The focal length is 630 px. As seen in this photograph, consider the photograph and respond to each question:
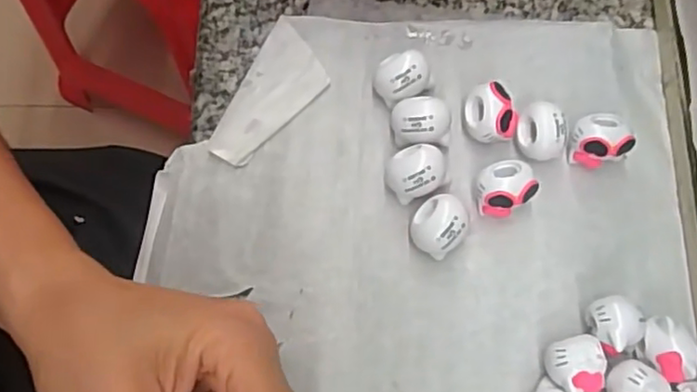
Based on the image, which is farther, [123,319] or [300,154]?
[300,154]

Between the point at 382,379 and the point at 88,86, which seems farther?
the point at 88,86

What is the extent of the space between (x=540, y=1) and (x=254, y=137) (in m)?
0.157

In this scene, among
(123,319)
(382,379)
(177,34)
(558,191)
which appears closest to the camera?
(123,319)

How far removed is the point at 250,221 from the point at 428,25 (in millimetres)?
125

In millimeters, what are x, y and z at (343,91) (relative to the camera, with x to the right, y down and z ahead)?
(-2, -48, 290)

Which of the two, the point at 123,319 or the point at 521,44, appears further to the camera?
the point at 521,44

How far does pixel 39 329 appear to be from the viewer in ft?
0.615

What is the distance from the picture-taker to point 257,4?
0.304 meters

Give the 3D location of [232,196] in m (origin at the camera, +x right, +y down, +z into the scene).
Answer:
(-0.050, 0.000, 0.271)

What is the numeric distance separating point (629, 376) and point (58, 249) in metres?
0.211

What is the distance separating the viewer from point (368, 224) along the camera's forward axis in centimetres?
26.9

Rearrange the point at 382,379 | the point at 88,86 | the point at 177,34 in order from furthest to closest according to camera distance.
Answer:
the point at 88,86 > the point at 177,34 > the point at 382,379

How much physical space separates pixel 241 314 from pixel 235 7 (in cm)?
17.2

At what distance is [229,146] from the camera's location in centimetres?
27.3

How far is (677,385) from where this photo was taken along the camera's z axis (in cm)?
24.1

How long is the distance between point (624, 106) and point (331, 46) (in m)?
0.137

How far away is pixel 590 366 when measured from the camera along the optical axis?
234 millimetres

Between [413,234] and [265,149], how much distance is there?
3.02 inches

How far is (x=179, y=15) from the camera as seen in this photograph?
694mm

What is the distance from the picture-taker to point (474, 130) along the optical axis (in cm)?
27.3

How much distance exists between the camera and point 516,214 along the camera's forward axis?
10.62 inches

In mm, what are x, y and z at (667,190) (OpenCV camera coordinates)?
(143, -2, 280)
